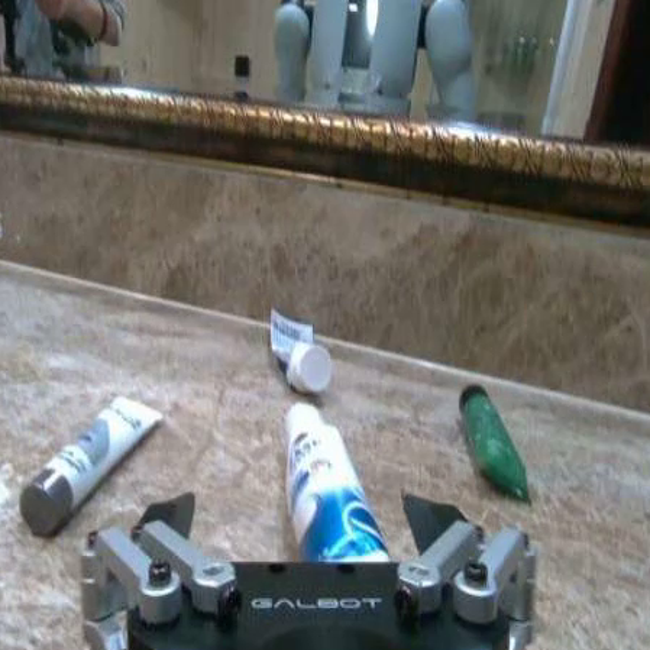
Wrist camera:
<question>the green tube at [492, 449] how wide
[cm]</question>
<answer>Close to 2.8 cm.</answer>
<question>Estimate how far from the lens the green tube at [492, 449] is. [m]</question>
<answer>About 0.320 m from the camera.</answer>
